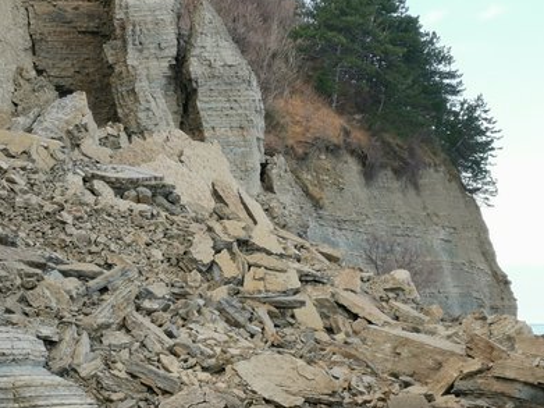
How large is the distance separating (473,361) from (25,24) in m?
13.8

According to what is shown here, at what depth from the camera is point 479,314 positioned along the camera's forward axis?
1272 inches

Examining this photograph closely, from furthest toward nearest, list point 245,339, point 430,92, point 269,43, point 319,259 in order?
point 430,92 > point 269,43 > point 319,259 > point 245,339

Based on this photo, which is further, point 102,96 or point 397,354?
point 102,96

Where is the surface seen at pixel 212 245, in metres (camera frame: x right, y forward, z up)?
(-1.08, 24.15, -0.76)

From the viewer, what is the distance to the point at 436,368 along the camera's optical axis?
22.7 m

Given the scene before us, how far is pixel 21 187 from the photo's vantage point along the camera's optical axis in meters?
23.0

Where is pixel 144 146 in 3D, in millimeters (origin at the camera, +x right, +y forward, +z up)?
(-2702, 28048, 1207)

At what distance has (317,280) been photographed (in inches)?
1002

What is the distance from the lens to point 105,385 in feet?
61.2

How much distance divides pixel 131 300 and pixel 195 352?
4.40 feet

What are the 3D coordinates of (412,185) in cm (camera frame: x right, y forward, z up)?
(463, 4463, 60)

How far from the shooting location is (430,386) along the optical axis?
22.2 m

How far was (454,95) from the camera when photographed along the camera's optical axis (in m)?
49.0

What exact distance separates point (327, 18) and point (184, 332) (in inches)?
995

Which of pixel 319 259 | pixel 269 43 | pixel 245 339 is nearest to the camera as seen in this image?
pixel 245 339

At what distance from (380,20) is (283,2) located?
4448mm

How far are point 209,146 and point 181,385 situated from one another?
35.9 ft

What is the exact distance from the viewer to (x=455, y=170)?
4703cm

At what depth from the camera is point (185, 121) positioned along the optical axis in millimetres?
32390

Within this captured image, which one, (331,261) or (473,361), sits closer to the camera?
(473,361)

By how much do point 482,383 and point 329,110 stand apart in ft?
72.0

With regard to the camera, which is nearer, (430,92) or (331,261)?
(331,261)
